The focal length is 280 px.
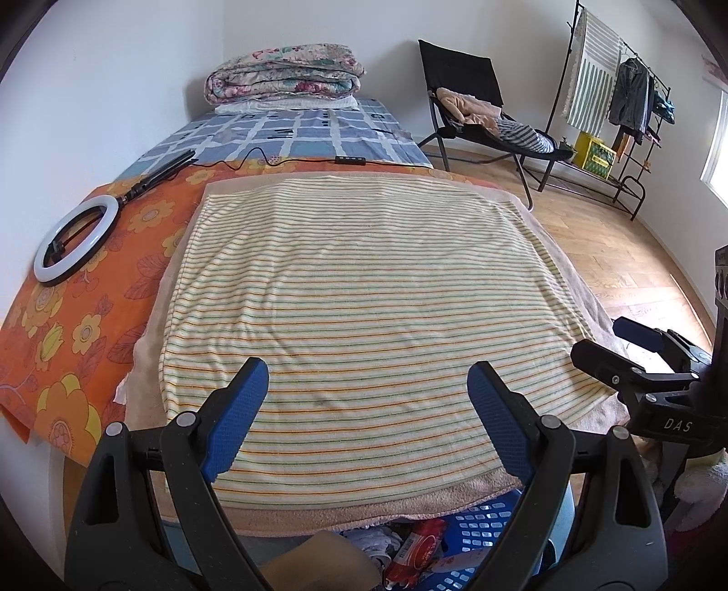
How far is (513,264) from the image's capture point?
0.388 metres

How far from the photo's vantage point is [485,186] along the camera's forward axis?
57.5 centimetres

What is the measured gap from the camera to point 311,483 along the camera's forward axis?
176mm

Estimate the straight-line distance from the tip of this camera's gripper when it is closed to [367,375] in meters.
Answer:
0.123

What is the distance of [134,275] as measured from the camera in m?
0.303

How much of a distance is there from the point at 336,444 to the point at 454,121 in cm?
122.4

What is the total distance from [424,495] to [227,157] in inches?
31.65

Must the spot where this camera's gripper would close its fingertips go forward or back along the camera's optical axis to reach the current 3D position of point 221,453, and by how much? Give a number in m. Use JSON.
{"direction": "back", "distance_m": 0.066}

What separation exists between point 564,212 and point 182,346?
6.299 ft

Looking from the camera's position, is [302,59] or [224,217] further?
[302,59]

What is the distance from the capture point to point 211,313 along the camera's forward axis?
0.265 meters

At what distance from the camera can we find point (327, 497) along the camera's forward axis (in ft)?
0.551

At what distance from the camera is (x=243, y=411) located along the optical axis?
0.085 m

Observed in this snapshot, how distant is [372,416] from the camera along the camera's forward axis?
0.222m

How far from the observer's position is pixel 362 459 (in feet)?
0.642

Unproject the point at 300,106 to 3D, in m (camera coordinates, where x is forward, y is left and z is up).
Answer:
(1.074, 0.293, 0.831)

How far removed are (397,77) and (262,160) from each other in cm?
139.0

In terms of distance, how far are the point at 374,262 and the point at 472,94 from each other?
156.0cm

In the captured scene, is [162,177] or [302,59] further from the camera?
[302,59]

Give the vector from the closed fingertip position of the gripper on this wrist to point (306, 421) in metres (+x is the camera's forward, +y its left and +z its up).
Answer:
(0.081, 0.048, -0.076)

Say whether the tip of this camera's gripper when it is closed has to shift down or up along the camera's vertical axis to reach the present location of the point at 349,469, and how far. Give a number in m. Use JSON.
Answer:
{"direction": "down", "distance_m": 0.110}

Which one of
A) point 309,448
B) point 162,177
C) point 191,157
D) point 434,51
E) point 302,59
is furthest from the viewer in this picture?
point 434,51

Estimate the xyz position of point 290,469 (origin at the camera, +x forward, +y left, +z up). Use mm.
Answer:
(182, 58, -144)

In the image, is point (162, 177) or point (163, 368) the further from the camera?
point (162, 177)

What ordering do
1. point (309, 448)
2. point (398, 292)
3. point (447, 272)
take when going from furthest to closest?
1. point (447, 272)
2. point (398, 292)
3. point (309, 448)

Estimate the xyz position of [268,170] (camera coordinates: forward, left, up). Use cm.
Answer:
(52.4, 19.9, 24.2)

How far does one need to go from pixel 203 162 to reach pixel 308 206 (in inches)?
14.81
